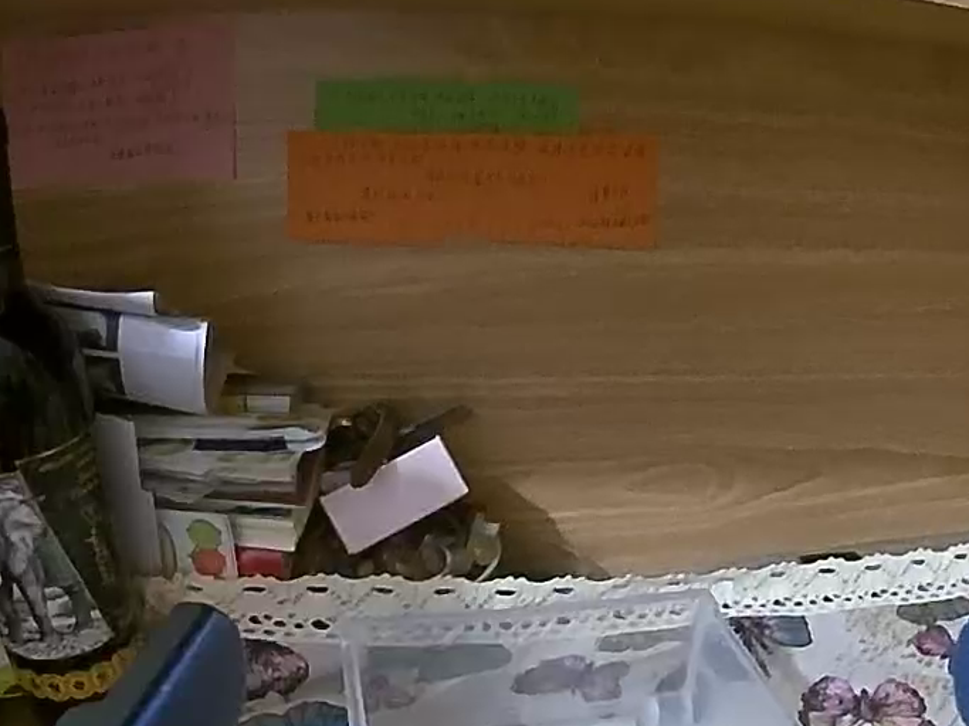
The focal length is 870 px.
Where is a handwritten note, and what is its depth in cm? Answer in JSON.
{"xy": [353, 187], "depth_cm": 45.3}
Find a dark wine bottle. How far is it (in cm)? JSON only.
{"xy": [6, 366], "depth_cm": 27.3}
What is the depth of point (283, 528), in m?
0.390
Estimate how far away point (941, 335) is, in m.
0.553
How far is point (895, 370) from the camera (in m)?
0.554
